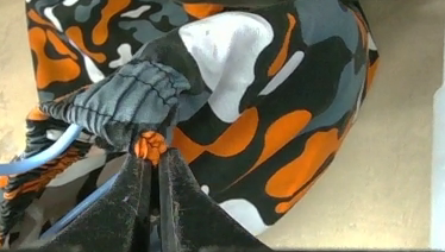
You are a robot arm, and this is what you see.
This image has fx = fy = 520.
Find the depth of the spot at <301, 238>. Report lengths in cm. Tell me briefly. Roughly 39.0 centimeters.
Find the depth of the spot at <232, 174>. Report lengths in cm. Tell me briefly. Roughly 21.9 centimeters.
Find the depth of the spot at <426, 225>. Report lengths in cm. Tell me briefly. Roughly 34.7 centimeters.
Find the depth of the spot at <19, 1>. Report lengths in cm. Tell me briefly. Roughly 52.5 centimeters.
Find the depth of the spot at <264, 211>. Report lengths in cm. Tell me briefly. Roughly 24.6 centimeters.
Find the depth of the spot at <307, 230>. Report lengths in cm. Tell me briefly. Roughly 38.7 centimeters.
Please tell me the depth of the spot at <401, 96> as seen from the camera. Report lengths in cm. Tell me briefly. Around 34.9 centimeters.
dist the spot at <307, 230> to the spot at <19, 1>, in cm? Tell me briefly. About 37.2 centimeters, straight-line.
